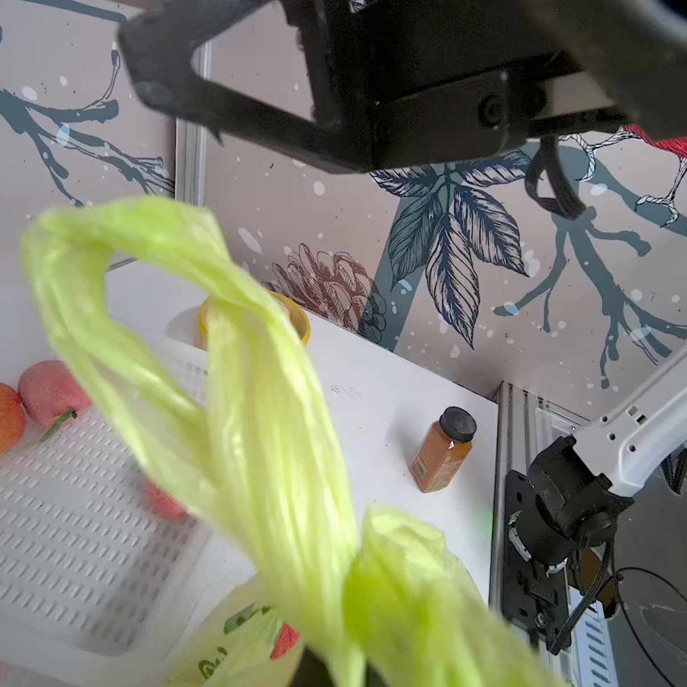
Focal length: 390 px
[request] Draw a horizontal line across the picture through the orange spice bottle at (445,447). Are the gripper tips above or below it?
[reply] The gripper tips appear below the orange spice bottle at (445,447) in the picture.
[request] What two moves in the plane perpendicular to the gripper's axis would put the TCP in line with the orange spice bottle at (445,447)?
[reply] It's 10.8 cm right and 22.6 cm down.
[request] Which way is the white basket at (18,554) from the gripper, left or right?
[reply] The white basket at (18,554)? left.
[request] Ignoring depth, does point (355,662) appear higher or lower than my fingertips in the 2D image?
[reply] In the 2D image, point (355,662) appears lower than the fingertips.
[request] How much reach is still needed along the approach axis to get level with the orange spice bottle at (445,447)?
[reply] About 28.7 cm, forward only.
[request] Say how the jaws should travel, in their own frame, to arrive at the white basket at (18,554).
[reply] Move the gripper 28.2 cm left, 21.2 cm down and 14.9 cm forward.
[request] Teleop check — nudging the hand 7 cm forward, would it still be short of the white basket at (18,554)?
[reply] Yes.
